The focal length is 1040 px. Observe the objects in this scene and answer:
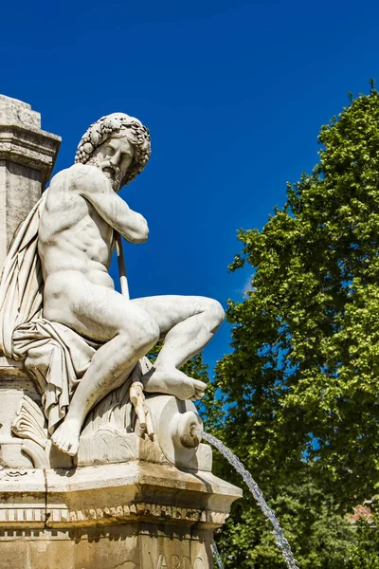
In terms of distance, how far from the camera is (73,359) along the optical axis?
24.6 feet

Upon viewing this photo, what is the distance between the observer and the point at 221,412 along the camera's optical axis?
2612 cm

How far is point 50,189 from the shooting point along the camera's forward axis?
798cm

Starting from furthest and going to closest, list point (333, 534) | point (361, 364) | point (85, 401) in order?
point (333, 534)
point (361, 364)
point (85, 401)

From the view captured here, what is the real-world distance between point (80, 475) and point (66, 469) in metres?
0.18

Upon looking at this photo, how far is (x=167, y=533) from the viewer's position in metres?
7.23

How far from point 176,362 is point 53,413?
1017 mm

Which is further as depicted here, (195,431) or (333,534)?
(333,534)

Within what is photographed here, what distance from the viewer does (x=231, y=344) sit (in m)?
24.7

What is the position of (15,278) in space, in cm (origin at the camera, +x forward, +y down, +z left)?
(796, -5, 133)

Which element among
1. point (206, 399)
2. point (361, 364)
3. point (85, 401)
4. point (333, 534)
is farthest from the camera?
point (333, 534)

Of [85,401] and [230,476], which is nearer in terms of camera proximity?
[85,401]

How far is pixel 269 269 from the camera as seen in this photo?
949 inches

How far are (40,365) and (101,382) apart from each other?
502mm

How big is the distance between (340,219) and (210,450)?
56.2ft

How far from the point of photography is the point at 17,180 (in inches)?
344

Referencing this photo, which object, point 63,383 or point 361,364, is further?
point 361,364

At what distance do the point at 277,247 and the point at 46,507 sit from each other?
1798 centimetres

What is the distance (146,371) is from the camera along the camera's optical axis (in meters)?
7.77

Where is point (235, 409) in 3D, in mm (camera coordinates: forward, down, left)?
(24438, 2925, -1079)

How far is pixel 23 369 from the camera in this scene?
761 centimetres

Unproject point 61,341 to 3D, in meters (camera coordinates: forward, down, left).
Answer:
(7.53, 0.41, 0.93)

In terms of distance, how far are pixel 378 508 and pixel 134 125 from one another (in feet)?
52.9
